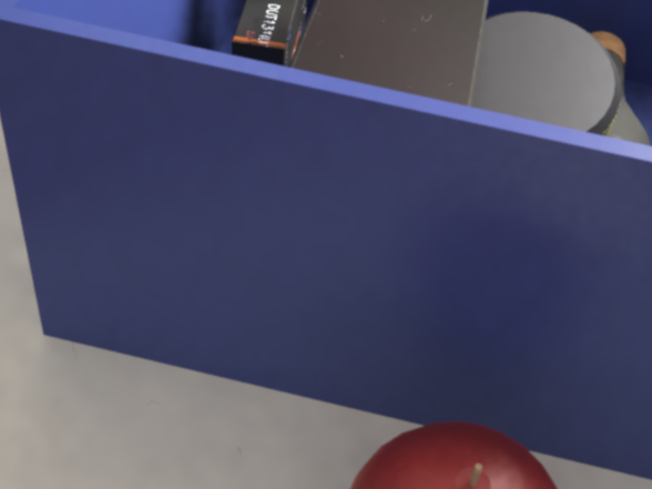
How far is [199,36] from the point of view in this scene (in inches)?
22.28

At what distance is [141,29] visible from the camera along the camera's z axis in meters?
0.47

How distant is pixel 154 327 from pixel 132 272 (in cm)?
3.4

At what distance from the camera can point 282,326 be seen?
0.42m

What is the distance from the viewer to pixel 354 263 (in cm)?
37.9

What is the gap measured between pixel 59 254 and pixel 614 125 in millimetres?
276

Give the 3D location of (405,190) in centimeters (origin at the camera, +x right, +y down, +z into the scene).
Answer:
(2.8, -1.9, 34.7)

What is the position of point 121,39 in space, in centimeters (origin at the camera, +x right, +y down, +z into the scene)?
(-6.8, -6.8, 33.5)

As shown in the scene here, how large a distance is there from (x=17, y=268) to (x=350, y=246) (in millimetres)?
194

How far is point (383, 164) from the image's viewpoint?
1.120 ft

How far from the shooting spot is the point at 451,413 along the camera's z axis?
16.92 inches

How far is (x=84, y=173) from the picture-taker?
38.0cm

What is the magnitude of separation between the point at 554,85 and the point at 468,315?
0.441 ft

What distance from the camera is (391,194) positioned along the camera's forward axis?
1.148 ft

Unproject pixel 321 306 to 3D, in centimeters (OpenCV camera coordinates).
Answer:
(-0.2, 2.5, 40.1)

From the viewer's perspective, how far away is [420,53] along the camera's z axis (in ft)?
1.42
